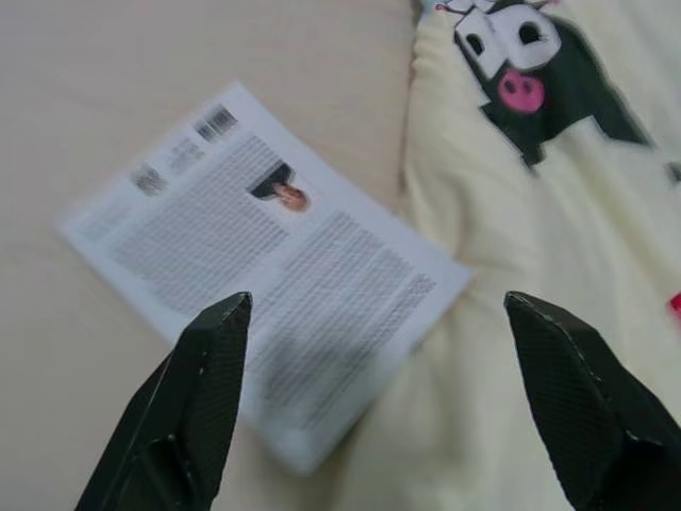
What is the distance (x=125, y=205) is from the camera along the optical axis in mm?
208

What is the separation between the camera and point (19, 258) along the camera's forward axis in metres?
0.19

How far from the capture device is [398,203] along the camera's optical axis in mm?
230

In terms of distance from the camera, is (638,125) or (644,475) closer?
(644,475)

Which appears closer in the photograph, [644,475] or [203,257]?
[644,475]

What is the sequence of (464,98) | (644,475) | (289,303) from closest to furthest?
(644,475)
(289,303)
(464,98)

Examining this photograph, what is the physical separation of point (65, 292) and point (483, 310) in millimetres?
186

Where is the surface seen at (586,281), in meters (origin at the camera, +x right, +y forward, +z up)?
(0.127, 0.216, -0.016)

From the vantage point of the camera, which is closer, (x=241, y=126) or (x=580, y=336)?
(x=580, y=336)

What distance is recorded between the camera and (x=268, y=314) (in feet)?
0.63

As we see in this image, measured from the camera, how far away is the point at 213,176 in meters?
0.22

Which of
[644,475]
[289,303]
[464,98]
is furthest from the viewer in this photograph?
[464,98]

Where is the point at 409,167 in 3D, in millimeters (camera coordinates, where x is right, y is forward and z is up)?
(40, 245, 48)

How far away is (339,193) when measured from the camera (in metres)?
0.23

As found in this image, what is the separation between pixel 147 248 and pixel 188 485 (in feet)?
0.50

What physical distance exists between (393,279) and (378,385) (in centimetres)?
5.1

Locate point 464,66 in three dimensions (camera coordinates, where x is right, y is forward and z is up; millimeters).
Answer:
(88, 295, 128)

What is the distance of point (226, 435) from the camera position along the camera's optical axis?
0.290 ft

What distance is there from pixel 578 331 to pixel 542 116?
9.65 inches

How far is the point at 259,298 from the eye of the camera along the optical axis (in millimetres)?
196

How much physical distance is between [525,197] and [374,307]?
111mm

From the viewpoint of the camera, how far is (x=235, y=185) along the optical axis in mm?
221

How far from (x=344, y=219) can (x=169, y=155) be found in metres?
0.10
